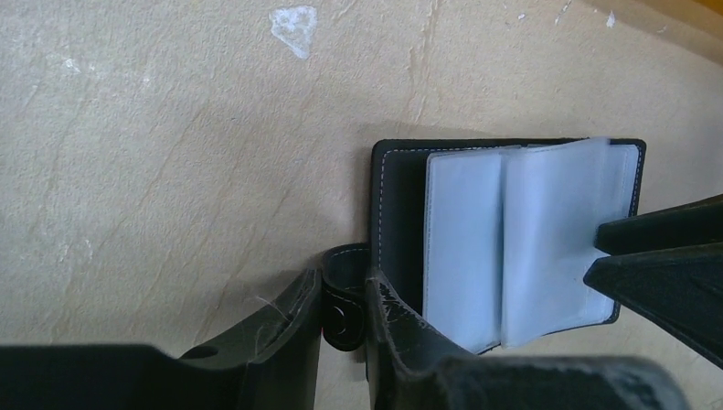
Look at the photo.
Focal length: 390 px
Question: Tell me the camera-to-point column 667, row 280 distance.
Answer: 14.9 cm

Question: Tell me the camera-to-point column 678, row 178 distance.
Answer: 22.8 cm

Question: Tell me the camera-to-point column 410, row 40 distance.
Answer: 15.2 cm

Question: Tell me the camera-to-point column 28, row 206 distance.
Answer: 12.0 cm

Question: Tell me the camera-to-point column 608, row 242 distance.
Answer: 18.9 cm

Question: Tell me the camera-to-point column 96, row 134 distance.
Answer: 12.2 cm

